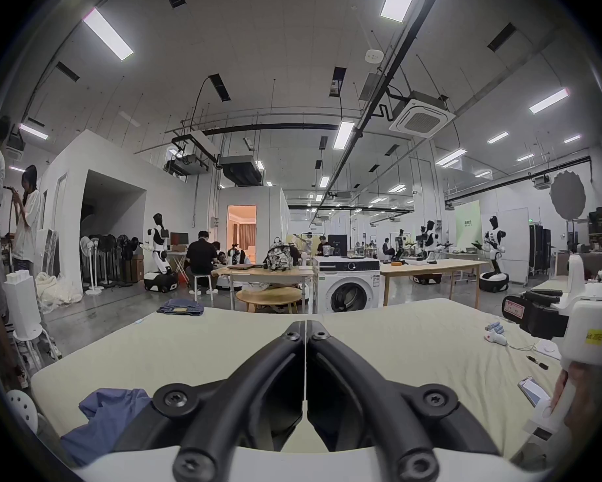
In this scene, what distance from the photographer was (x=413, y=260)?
2030 mm

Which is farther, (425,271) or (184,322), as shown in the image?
(425,271)

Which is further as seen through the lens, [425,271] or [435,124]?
[435,124]

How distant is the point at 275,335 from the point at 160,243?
11.706ft

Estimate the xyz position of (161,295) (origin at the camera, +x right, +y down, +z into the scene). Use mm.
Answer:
(-2680, 1043, 2853)

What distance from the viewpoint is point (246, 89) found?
155.95 inches

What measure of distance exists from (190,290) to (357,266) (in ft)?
11.277

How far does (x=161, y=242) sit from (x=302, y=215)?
551.6 centimetres

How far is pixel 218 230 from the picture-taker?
642.9cm

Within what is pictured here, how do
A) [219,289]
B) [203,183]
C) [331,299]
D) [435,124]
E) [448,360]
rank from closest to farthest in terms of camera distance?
[448,360] → [331,299] → [435,124] → [219,289] → [203,183]

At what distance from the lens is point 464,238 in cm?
391.5

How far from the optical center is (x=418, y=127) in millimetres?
2775

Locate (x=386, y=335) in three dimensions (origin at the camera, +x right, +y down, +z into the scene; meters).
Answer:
(0.411, 0.453, 0.764)

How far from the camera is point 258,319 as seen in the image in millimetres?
986

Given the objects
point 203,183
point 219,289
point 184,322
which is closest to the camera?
point 184,322

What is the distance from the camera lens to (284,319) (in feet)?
3.353

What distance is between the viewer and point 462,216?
4.093m

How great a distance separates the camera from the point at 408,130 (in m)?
2.945

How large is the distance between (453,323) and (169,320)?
5.039ft

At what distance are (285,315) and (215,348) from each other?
51.8 centimetres

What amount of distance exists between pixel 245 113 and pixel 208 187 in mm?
2781

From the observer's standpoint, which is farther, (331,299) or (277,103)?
(277,103)

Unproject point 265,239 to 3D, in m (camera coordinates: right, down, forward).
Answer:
(-1.248, -0.046, 6.534)
